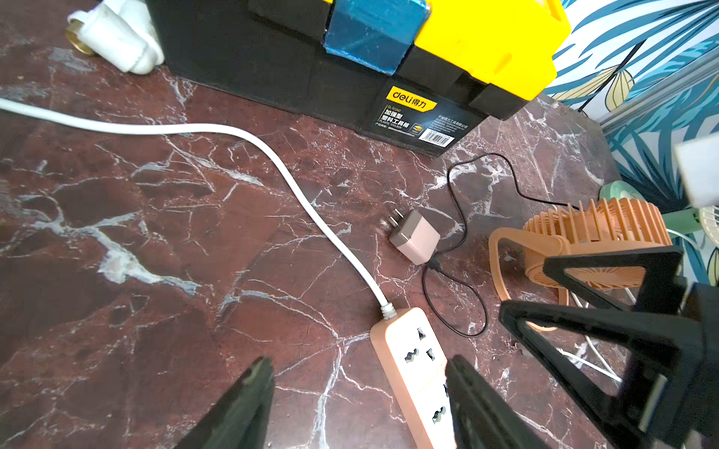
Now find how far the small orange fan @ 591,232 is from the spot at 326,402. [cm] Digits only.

30

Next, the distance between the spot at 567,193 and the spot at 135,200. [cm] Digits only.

65

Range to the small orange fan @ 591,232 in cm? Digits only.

26

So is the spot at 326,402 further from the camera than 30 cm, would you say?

no

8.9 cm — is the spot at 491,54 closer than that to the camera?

no

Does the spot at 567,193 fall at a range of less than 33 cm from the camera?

no

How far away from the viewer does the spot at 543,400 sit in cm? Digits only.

30

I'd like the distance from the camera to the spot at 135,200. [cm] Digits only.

21

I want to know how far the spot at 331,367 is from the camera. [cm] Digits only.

22

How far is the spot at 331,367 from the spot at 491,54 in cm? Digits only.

29

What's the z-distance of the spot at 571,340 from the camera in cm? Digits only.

36

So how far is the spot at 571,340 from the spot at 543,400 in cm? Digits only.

10

